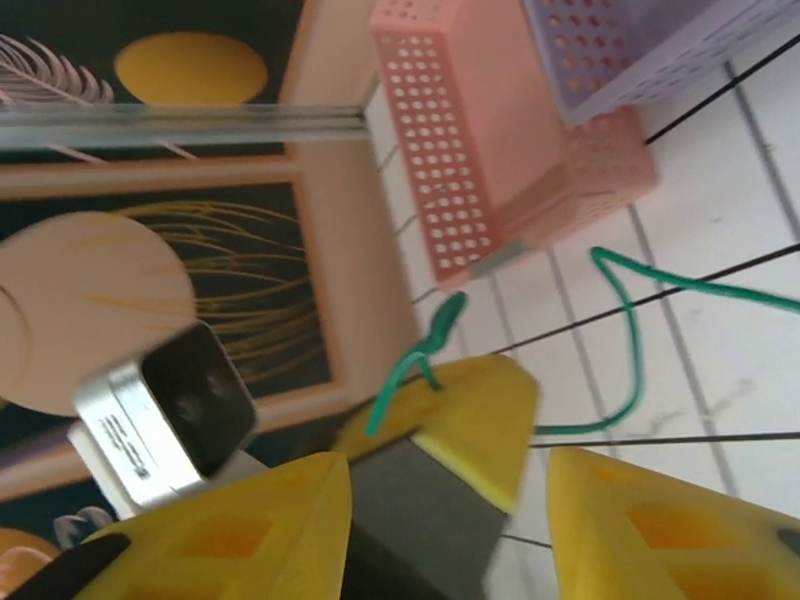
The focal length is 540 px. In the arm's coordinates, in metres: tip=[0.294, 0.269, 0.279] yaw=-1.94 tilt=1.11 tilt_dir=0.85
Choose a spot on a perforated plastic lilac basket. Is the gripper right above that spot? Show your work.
Perforated plastic lilac basket: at (631, 21)
Spot straight below the gripper: right of the picture
Offset right in the picture ≈ -0.199 m
Offset up in the picture ≈ 0.161 m
Picture right, in the arm's axes = (cos(yaw), sin(yaw)) = (cos(-1.94), sin(-1.94)) = (-0.361, -0.933)
Picture up, in the arm's axes = (-sin(yaw), cos(yaw)) = (0.933, -0.361)
Move = offset right · picture right + offset up · picture up = -0.199 · (-0.361, -0.933) + 0.161 · (0.933, -0.361) = (0.222, 0.128) m
Goal = tip + move = (0.294, 0.269) + (0.222, 0.128) = (0.516, 0.397) m
Distance to move = √(0.222² + 0.128²) = 0.256 m
Lined up (within 0.02 m)? 0.256 ≥ 0.02, so no
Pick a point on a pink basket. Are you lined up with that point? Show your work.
Pink basket: at (504, 177)
Spot straight below the gripper: right of the picture
Offset right in the picture ≈ -0.355 m
Offset up in the picture ≈ 0.064 m
Picture right, in the arm's axes = (cos(yaw), sin(yaw)) = (cos(-1.94), sin(-1.94)) = (-0.361, -0.933)
Picture up, in the arm's axes = (-sin(yaw), cos(yaw)) = (0.933, -0.361)
Move = offset right · picture right + offset up · picture up = -0.355 · (-0.361, -0.933) + 0.064 · (0.933, -0.361) = (0.188, 0.308) m
Goal = tip + move = (0.294, 0.269) + (0.188, 0.308) = (0.482, 0.577) m
Distance to move = √(0.188² + 0.308²) = 0.361 m
Lined up (within 0.02 m)? 0.361 ≥ 0.02, so no
